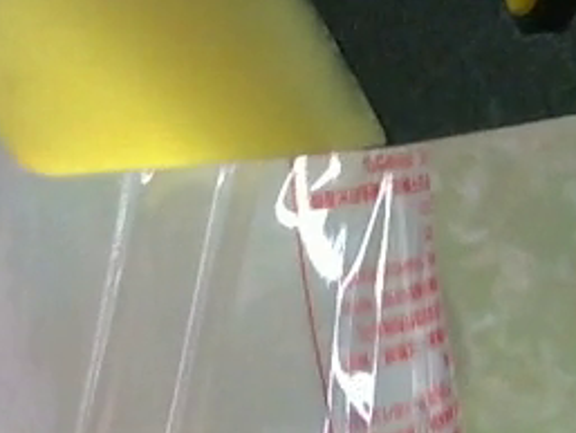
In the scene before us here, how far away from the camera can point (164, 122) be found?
2.85 inches

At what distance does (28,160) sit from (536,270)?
411mm

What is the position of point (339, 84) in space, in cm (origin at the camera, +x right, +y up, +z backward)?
(0.4, 1.0, -6.6)

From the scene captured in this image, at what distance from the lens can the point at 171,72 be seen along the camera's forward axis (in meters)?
0.069

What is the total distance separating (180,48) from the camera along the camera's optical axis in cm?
6.8

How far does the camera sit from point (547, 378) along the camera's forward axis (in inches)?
17.42

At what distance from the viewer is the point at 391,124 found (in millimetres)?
67

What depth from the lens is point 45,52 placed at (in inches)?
2.96

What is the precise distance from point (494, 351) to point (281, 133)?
39.9cm

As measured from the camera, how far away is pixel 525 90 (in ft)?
0.219

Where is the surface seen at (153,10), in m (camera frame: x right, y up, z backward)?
(-0.010, 0.016, -0.067)

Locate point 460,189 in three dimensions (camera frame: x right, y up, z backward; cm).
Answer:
(9.0, 1.4, -48.0)

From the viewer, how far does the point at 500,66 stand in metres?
0.066

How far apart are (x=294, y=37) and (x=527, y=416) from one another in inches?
15.84

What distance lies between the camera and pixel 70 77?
75 mm
